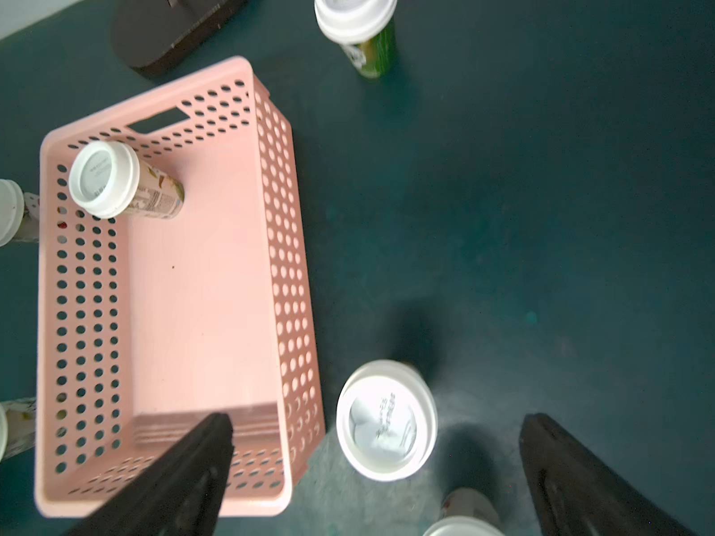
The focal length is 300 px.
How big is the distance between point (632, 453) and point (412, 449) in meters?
0.176

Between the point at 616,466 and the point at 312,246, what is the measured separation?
30.9 cm

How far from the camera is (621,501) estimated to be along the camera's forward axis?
0.060 meters

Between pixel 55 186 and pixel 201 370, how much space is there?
234mm

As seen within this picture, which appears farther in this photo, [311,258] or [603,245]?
[311,258]

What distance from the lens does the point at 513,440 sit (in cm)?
24.7

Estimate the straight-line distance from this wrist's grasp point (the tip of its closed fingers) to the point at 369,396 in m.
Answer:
0.120

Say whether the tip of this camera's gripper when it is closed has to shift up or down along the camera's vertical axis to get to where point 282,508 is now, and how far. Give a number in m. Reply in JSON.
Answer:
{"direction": "down", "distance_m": 0.106}

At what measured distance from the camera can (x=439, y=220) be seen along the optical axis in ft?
0.931

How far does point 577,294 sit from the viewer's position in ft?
0.802

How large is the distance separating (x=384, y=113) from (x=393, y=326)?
0.204 m

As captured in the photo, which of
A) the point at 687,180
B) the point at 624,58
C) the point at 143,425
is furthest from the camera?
the point at 143,425

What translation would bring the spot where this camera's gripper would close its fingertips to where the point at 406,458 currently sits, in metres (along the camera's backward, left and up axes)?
(-0.104, -0.028, -0.068)

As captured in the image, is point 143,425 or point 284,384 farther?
point 143,425

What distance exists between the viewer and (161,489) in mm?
74

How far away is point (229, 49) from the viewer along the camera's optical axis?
0.385 m

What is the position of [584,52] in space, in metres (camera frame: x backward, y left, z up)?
(-0.261, -0.208, 0.184)

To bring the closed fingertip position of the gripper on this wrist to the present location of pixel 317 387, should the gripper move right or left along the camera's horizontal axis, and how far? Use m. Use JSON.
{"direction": "left", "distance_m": 0.042}

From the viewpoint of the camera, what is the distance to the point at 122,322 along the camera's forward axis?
362mm

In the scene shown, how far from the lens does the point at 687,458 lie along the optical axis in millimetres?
213

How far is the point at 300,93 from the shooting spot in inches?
13.56

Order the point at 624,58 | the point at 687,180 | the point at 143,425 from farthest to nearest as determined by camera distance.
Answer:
the point at 143,425
the point at 624,58
the point at 687,180

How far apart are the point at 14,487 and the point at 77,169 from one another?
1.278 feet

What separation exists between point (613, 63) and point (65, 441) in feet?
1.968

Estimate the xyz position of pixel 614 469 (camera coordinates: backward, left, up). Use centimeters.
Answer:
(-22.5, -19.8, -14.5)

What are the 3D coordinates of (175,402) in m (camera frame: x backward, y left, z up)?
(-0.348, 0.201, -0.140)
